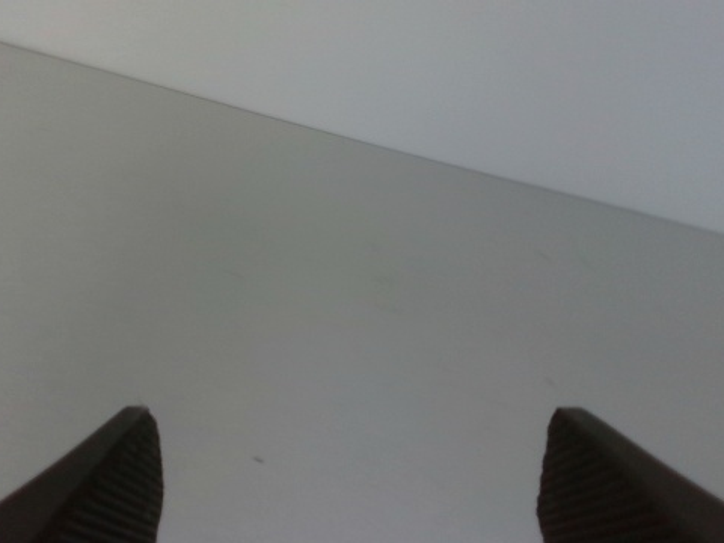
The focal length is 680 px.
Checking: how far is the surface at column 252, row 89 from the surface at column 682, row 490 (cm)? Round it. Answer: Around 61 cm.
Calculate the distance from the surface at column 367, row 420 to the surface at column 659, row 264. (Unit: cm) Round it. Answer: About 28 cm, straight-line.
Tell me how far into the scene the surface at column 367, row 420 sits, measured from the camera. (Unit: cm) Round it. Answer: Roughly 42 cm.
What's the camera depth reading for the surface at column 659, row 264 (cm)? Round it. Answer: I'd say 56 cm.
